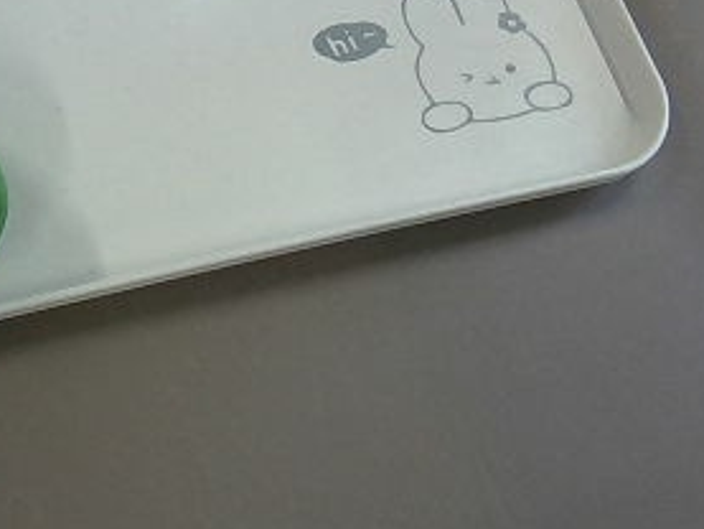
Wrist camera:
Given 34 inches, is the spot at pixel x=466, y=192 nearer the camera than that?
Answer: Yep
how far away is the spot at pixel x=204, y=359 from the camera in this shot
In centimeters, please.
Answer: Roughly 37.1 centimeters
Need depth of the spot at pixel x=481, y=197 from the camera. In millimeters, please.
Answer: Roughly 407 millimeters
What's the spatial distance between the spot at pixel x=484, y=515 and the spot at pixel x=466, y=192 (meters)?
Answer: Roughly 0.113 meters
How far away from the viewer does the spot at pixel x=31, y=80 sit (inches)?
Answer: Roughly 15.7 inches
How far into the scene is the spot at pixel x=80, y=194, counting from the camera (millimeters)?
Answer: Roughly 384 millimeters
